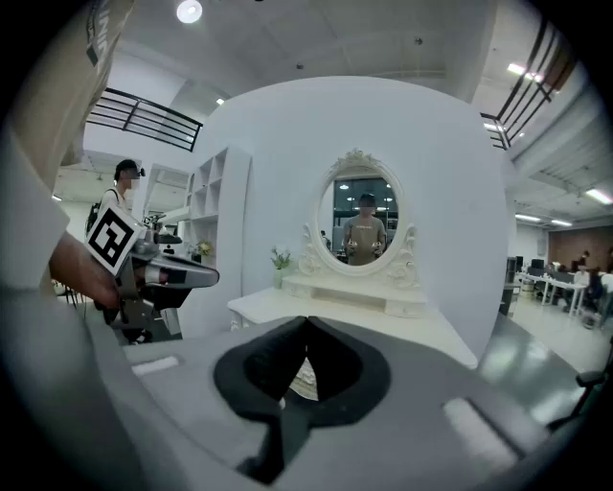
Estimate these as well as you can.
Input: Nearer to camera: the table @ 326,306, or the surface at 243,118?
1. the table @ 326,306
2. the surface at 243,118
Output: 1
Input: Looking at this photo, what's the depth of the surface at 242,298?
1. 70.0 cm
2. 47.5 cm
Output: 1
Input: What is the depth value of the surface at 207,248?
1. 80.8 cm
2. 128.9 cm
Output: 2
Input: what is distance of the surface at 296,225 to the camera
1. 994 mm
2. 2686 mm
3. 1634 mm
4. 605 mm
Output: 1
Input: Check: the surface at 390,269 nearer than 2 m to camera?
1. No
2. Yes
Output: 2
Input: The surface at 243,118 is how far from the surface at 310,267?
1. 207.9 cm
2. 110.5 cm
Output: 1
